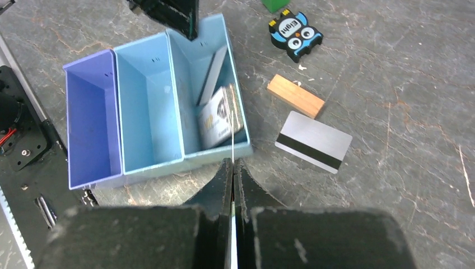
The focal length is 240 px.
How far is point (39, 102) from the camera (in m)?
0.412
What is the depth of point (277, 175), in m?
0.313
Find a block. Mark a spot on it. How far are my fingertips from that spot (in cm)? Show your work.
Where the fingertips would meet: pixel (233, 162), depth ≈ 15.0 cm
Block: pixel (297, 97), depth ≈ 31.6 cm
Ahead = object depth - fingertip depth = 31.6 - 15.0 = 16.6 cm
Right of the fingertips ≈ 8.2 cm
Down from the fingertips ≈ -6.6 cm
Straight-line distance = sqrt(ahead^2 + right^2 + down^2) = sqrt(16.6^2 + 8.2^2 + (-6.6)^2) = 19.7 cm
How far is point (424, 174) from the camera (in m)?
0.283
